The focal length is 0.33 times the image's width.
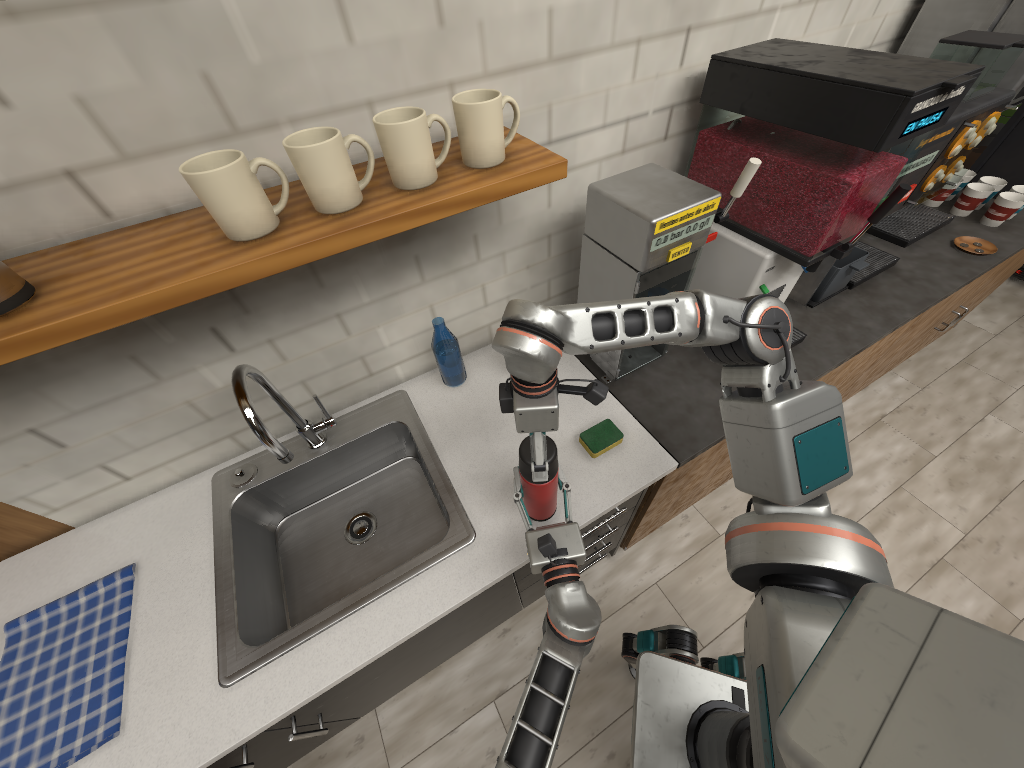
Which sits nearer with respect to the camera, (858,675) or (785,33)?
(858,675)

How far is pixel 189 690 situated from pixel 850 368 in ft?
6.613

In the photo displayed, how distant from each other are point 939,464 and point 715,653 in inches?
57.67

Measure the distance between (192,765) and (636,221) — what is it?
1248mm

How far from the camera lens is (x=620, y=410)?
1.019 m

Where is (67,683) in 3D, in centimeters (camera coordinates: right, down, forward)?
(-84.4, 56.9, 71.4)

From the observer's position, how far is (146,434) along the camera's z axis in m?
0.852

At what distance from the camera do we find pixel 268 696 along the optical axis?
68.2 cm

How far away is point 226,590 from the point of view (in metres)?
0.799

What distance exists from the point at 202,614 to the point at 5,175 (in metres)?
0.807

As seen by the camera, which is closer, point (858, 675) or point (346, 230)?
point (858, 675)

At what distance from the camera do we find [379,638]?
72.7 cm

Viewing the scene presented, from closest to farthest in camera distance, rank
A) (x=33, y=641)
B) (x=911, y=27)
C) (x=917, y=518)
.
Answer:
(x=33, y=641) → (x=911, y=27) → (x=917, y=518)

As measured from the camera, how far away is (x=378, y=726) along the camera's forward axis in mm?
1333

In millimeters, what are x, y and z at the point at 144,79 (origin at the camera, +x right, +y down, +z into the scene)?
(-509, -421, 520)

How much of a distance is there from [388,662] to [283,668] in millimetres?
313

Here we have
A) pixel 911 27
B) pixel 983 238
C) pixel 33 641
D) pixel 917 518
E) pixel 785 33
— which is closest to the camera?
pixel 33 641

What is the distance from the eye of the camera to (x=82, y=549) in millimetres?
882

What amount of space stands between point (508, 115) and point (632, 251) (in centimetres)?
38.5

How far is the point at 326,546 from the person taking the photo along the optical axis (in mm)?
1014

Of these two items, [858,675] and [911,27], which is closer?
[858,675]

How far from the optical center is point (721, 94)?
34.56 inches

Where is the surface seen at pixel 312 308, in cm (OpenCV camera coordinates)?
(-45.1, -17.1, 85.0)
